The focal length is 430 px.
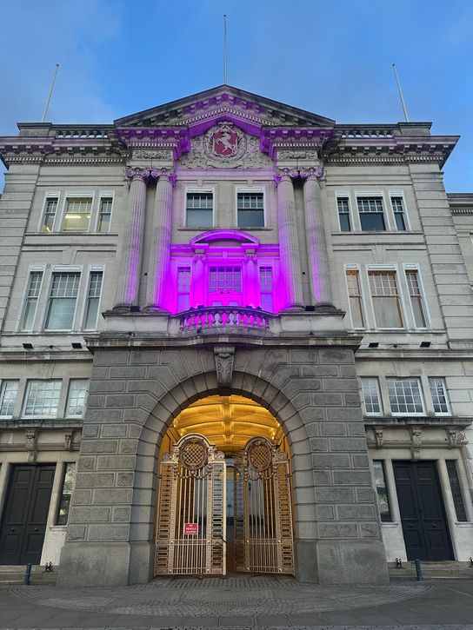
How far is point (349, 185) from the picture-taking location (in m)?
22.9

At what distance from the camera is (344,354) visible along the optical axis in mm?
16891

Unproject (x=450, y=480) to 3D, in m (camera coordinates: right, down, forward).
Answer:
(8.61, 6.64, 17.14)

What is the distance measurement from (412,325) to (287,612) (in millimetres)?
13609

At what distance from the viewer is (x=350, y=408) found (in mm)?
16078

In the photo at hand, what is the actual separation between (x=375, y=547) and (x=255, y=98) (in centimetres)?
2186

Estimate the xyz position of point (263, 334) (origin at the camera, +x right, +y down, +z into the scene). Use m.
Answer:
(1.08, 0.76, 16.84)

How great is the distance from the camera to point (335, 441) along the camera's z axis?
15602 millimetres

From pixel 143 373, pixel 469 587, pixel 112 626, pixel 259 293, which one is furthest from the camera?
pixel 259 293

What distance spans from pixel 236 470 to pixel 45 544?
7.78m

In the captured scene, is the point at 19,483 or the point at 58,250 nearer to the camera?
the point at 19,483

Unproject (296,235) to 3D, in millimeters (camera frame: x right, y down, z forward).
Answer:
(2908, -3849, 20531)

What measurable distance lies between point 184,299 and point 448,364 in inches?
478

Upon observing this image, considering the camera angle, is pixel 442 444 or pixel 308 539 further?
pixel 442 444

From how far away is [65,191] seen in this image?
22.8 meters

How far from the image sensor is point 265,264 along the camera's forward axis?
20641mm

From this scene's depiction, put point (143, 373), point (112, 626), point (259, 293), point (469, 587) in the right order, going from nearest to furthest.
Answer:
point (112, 626), point (469, 587), point (143, 373), point (259, 293)

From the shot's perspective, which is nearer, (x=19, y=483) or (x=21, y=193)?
(x=19, y=483)

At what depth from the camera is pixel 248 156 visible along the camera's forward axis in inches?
910

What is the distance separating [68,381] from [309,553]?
1176cm

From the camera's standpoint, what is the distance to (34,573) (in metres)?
15.5

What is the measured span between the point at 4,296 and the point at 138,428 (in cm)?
986

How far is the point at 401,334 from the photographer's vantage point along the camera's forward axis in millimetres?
19438
